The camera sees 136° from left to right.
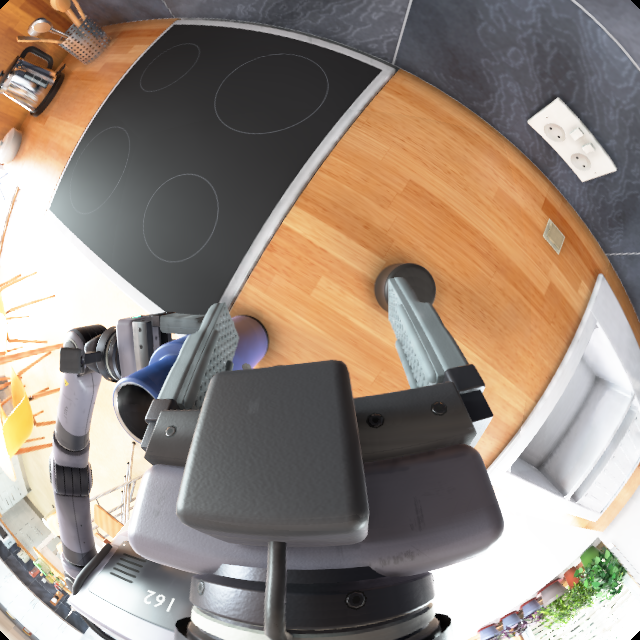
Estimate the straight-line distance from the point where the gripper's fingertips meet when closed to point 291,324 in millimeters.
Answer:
237

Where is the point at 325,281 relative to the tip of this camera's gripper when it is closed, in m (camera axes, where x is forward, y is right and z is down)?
(0.223, 0.015, -0.049)

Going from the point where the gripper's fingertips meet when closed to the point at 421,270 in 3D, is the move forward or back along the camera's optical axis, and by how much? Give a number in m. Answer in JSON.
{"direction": "forward", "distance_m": 0.151}

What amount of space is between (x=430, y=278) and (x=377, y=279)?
0.081m

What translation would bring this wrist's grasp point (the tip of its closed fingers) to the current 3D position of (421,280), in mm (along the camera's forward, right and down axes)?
(153, 131, -42)

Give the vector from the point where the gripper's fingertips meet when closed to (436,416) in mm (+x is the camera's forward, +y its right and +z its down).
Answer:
(-95, 37, 31)

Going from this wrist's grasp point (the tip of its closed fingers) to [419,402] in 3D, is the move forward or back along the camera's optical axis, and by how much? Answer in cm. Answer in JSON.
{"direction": "back", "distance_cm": 9.0}

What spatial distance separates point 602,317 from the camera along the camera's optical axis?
34.7 cm

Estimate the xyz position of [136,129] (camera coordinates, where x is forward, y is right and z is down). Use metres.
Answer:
(0.347, -0.361, -0.375)

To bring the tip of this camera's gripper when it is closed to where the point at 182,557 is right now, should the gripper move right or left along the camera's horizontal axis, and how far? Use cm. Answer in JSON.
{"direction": "left", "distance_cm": 2.5}

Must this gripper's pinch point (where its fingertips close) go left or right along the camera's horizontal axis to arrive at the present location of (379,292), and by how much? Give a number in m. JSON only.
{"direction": "right", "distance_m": 0.085}

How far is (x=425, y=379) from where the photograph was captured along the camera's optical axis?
0.099 m

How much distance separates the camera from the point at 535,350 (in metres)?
0.380

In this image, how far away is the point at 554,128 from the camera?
220 millimetres

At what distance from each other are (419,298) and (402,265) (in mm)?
45

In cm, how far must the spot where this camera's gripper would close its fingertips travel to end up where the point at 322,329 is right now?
23.4

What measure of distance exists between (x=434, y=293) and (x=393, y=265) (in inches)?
2.74

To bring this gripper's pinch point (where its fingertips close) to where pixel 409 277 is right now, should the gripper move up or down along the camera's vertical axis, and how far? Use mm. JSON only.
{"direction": "up", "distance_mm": 45}

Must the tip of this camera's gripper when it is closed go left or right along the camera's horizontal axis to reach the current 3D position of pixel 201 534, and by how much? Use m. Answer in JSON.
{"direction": "left", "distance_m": 0.020}

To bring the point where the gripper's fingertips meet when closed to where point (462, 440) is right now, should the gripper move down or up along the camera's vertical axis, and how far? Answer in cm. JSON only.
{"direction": "down", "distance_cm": 3.7}
